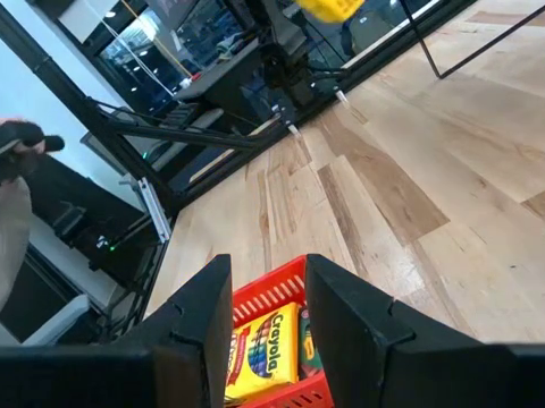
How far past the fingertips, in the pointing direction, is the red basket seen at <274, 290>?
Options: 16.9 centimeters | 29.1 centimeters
16.9 centimeters
